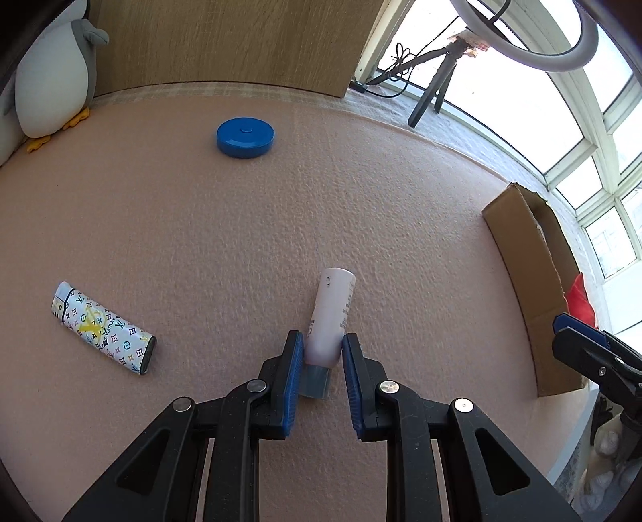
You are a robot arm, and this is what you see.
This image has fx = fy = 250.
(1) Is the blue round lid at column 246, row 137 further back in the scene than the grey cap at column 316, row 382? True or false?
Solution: True.
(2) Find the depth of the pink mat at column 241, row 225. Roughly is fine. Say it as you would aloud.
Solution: Fifteen centimetres.
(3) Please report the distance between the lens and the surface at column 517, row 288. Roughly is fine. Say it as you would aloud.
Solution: Twenty-two centimetres.
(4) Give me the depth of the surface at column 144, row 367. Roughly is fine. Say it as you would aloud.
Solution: Ten centimetres.
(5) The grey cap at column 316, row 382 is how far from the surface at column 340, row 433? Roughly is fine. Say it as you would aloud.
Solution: Four centimetres.
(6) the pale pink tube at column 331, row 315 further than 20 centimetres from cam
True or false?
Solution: False.
